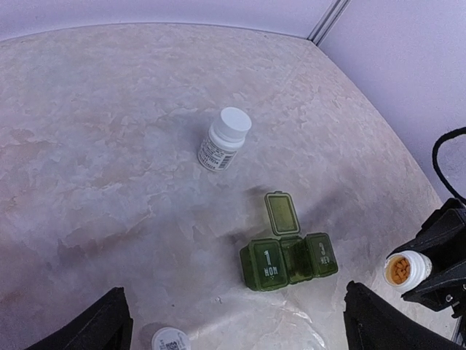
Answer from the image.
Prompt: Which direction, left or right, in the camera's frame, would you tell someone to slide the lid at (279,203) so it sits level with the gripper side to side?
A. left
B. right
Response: A

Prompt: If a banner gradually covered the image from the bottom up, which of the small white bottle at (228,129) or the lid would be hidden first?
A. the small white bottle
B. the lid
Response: B

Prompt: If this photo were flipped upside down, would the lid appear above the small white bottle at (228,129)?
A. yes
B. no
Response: A

